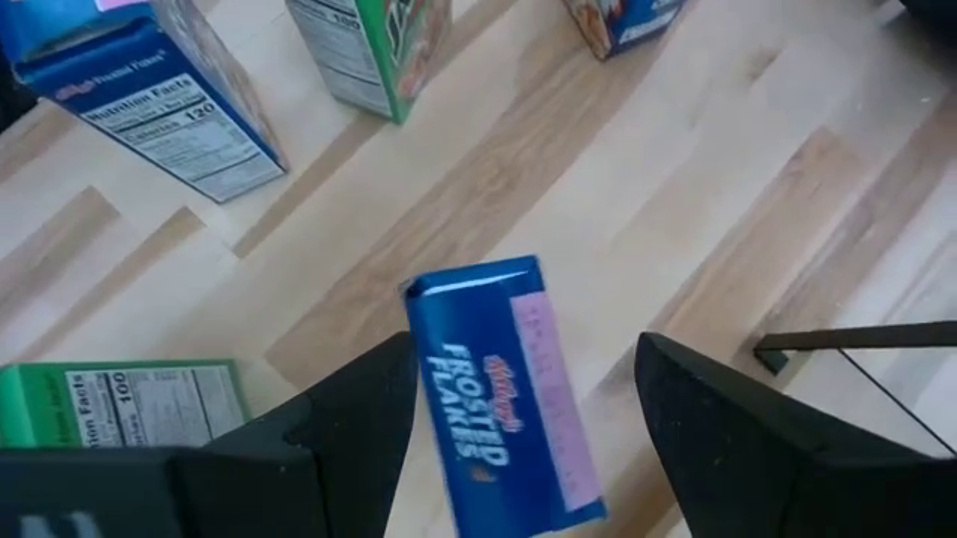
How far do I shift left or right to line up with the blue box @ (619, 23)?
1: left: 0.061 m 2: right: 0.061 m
2
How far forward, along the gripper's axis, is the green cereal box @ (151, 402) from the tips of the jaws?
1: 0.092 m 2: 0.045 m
2
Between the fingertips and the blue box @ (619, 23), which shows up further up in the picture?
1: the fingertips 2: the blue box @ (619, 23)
2
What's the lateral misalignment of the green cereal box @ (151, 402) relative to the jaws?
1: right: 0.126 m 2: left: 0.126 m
2
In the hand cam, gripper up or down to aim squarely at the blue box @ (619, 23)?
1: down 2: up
2
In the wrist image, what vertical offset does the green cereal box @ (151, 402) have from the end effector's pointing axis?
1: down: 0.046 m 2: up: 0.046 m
1
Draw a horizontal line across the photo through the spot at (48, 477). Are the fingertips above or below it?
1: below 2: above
2
